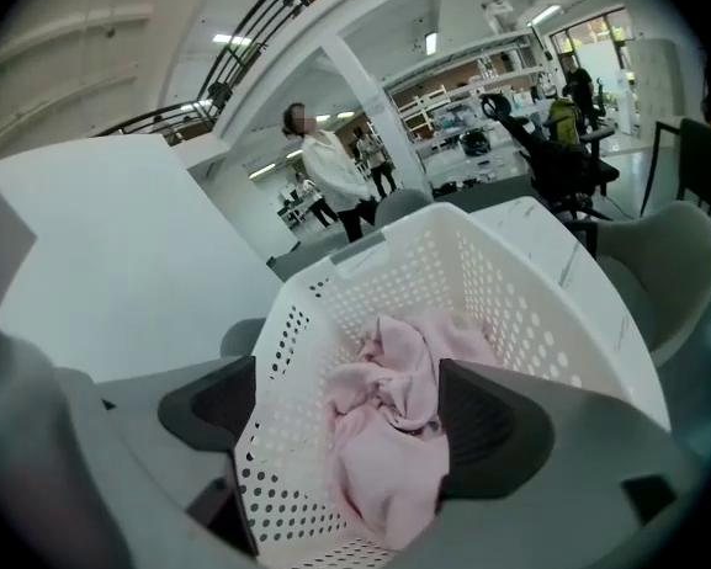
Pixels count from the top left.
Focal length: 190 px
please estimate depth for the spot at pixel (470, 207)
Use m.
1.811
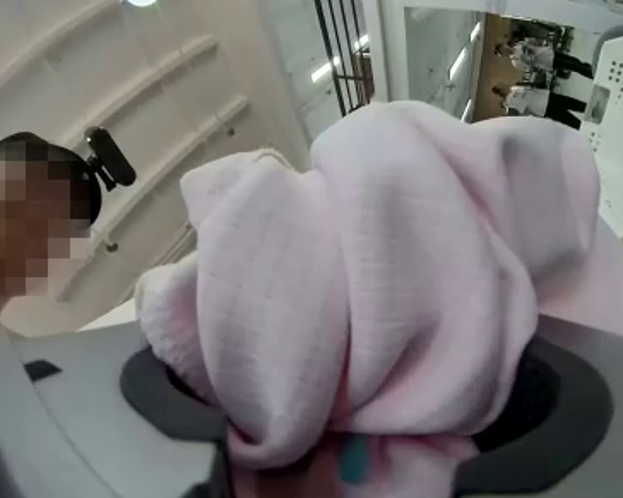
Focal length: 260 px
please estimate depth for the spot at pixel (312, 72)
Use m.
5.657
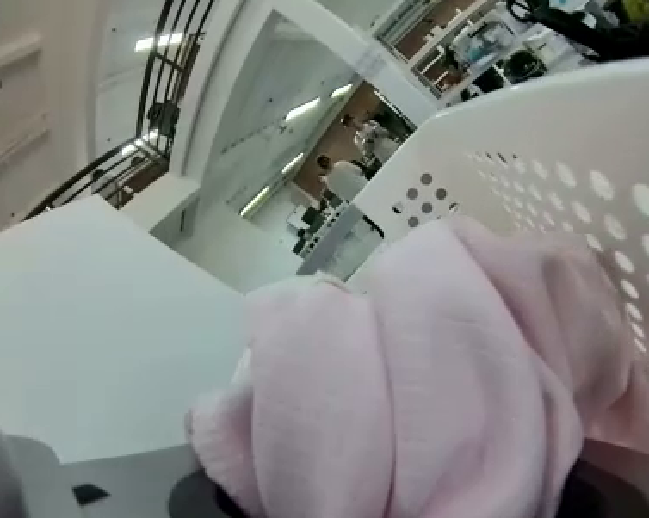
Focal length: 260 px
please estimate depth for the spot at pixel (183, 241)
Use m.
4.459
